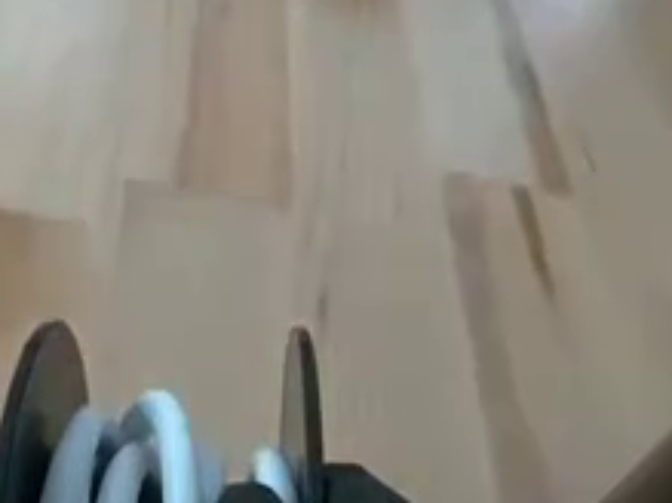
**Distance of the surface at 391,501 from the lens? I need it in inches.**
About 3.7 in.

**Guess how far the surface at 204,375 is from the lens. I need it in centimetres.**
About 21.1 cm.

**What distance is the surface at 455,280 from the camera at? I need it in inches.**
About 10.3 in.

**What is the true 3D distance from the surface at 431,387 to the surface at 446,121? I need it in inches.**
About 4.4 in.

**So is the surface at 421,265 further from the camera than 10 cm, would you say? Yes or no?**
Yes.

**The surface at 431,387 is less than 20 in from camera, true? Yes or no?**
Yes.

